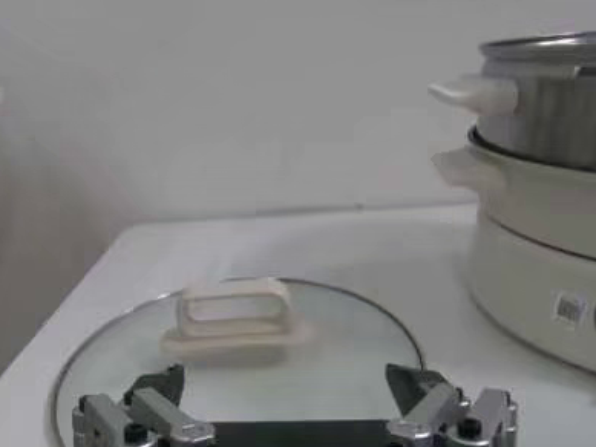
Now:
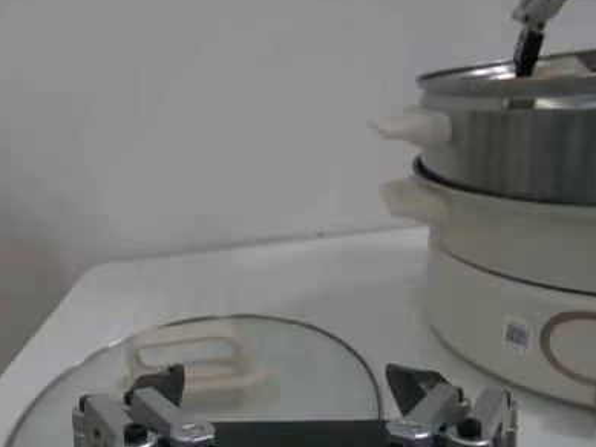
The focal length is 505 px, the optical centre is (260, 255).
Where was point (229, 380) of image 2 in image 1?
[274, 337]
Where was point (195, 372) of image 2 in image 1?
[241, 329]
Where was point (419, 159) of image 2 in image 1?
[474, 130]
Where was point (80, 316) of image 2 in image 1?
[120, 272]
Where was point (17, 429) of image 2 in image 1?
[64, 373]
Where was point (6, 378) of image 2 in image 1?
[51, 326]
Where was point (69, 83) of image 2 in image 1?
[117, 40]
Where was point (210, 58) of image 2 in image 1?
[260, 21]
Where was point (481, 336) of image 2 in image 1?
[530, 309]
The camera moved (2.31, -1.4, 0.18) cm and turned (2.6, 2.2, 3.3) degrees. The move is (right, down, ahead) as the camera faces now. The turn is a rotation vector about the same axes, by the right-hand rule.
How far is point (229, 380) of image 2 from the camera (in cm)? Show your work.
Same point in image 1: (274, 337)
Lens distortion: small
With the camera's turn undone = (274, 337) rotated by (-2.6, -2.2, -3.3) degrees = (260, 360)
Parallax in x = 260 - 229 = 31 px
Pixels from centre = 260 - 260 = 0 px
Depth = (focal length × move right - pixels from centre × move ahead) / parallax = (505 × 2.31 - 0 × 0.18) / 31 = (1166.55 - 0) / 31 = 1166.55 / 31 = 37.6 cm
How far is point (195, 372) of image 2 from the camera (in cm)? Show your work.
Same point in image 1: (241, 329)
Lens distortion: small
With the camera's turn undone = (241, 329) rotated by (-2.6, -2.2, -3.3) degrees = (226, 354)
Parallax in x = 226 - 195 = 31 px
Pixels from centre = 226 - 260 = -34 px
Depth = (focal length × move right - pixels from centre × move ahead) / parallax = (505 × 2.31 - (-34) × 0.18) / 31 = (1166.55 - (-6.12)) / 31 = 1172.67 / 31 = 37.8 cm
